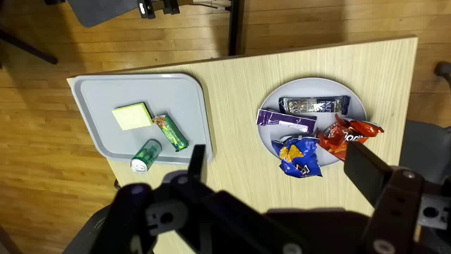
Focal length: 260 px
If one sentence says the yellow sponge is not left of centre and another says the yellow sponge is not right of centre, which sentence is wrong, the first or the second?
the first

Does the yellow sponge come after or before the image centre in a right-to-left scan?
after

A card covers exactly one half of the image, left or right. Which half must it be if the part of the red chip bag near (350, 129) is hidden?
right

